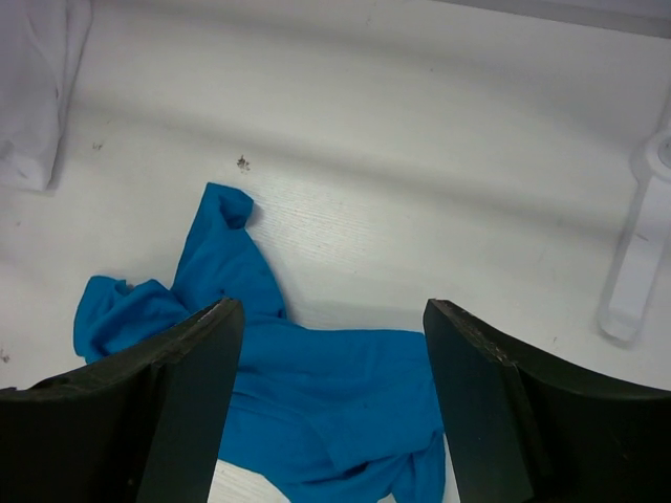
**Question:** Could you estimate how far the point at (293,413) is from the camera? Answer in millimetres.
**Answer:** 353 millimetres.

**Question:** closer to camera: the point at (379,423) or the point at (99,73)?
**Answer:** The point at (379,423).

**Question:** Quick one: depth of the point at (38,99)? Answer in millimetres.
**Answer:** 523 millimetres.

